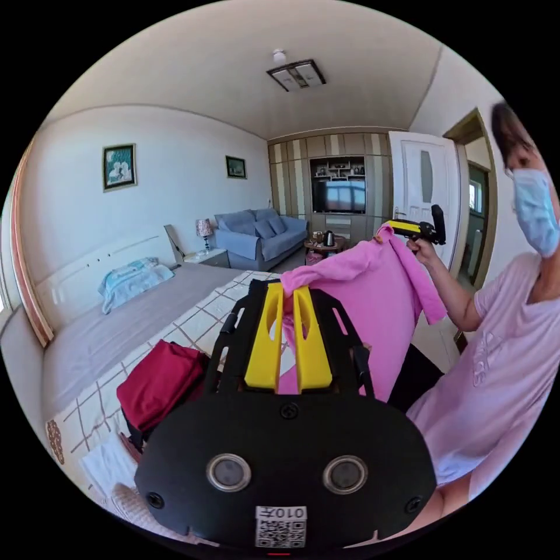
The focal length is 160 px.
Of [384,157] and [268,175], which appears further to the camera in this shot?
[268,175]

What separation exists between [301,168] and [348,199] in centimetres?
121.5

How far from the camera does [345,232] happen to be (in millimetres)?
3230

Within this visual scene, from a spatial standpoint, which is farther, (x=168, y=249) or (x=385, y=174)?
(x=385, y=174)

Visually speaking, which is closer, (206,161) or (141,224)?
(141,224)

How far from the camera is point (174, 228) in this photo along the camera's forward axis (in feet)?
5.787

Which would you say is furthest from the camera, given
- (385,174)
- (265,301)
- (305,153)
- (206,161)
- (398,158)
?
(305,153)

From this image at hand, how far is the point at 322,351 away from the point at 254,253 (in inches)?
79.26

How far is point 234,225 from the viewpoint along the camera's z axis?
7.625ft

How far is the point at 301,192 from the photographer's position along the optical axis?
10.621 feet

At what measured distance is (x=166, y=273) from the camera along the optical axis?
136.0 cm

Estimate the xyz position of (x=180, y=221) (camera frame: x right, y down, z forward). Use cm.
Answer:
(-133.2, -84.8, 181.6)

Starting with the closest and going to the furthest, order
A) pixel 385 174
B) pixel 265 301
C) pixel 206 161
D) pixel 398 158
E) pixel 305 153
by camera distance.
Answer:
1. pixel 265 301
2. pixel 398 158
3. pixel 206 161
4. pixel 385 174
5. pixel 305 153

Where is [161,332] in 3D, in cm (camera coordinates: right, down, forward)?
(-61.7, 23.9, 68.4)

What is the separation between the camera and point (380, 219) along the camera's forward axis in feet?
9.120

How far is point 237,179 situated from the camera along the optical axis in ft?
8.280

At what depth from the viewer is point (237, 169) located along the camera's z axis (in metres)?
2.441

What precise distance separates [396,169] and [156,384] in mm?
2453

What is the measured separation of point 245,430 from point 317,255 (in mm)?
2296

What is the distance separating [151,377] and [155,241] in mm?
1879

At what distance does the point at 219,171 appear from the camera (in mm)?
2151

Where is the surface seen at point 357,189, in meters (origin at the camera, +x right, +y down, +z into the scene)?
(1.548, -1.963, 2.785)

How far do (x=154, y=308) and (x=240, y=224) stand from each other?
1.911 metres
